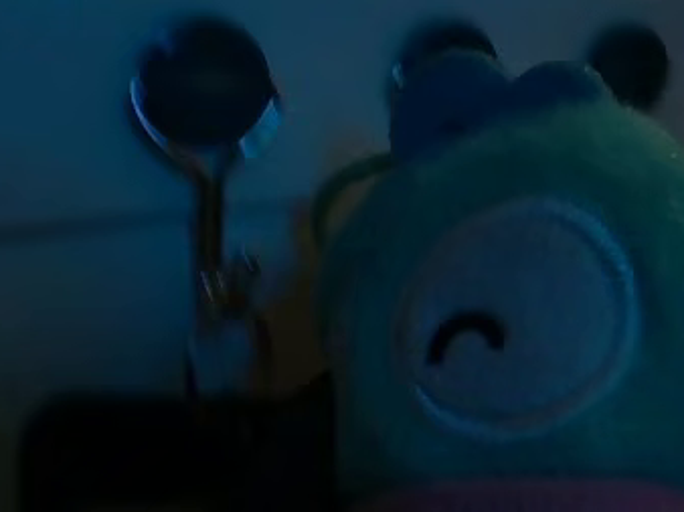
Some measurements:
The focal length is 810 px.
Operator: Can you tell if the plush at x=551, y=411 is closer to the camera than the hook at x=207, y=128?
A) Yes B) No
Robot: A
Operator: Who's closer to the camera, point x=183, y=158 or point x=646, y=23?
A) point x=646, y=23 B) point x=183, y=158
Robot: B
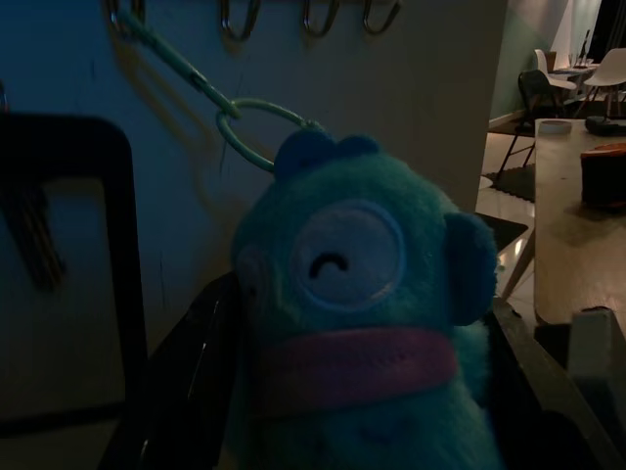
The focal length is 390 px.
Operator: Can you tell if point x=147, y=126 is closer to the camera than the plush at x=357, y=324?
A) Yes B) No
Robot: B
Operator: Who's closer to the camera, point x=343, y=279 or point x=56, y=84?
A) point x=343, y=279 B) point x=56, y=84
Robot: A
